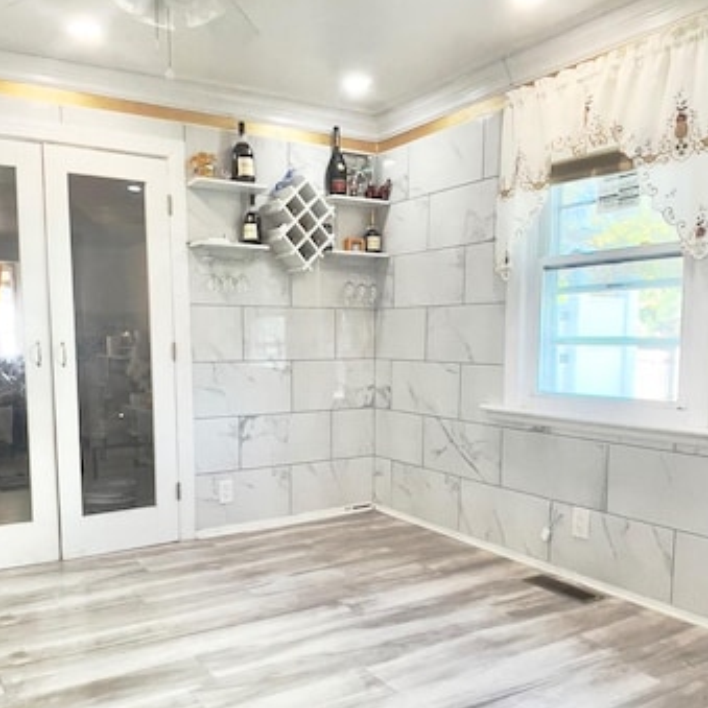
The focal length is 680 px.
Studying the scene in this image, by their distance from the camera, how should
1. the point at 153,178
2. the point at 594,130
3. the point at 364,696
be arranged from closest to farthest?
1. the point at 364,696
2. the point at 594,130
3. the point at 153,178

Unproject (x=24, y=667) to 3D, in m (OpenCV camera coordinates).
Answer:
(-1.16, 1.10, 2.24)

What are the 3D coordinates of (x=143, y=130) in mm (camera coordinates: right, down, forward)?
(-1123, -1163, 3641)

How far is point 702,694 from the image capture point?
2.13m

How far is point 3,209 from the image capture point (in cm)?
326

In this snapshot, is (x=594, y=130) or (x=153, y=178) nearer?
(x=594, y=130)

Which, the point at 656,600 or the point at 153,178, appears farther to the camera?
the point at 153,178

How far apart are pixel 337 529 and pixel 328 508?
1.00 ft

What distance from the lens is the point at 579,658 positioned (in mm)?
2368

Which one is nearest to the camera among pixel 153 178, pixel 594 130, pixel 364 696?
pixel 364 696

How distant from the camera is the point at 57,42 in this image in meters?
3.16

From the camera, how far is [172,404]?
368cm

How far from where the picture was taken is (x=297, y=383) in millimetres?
4096

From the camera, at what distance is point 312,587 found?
3.01 m

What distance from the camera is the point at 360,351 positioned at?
434cm

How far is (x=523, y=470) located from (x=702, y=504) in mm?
905

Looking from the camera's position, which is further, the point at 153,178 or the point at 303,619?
the point at 153,178

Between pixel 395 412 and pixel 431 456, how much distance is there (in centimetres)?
41

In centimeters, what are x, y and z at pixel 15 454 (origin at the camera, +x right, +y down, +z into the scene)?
(-169, 51, 327)

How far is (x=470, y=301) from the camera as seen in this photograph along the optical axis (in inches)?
147

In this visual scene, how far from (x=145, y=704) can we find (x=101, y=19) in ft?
8.78

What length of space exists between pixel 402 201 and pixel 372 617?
250 centimetres

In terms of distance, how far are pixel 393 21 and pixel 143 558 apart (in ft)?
9.18
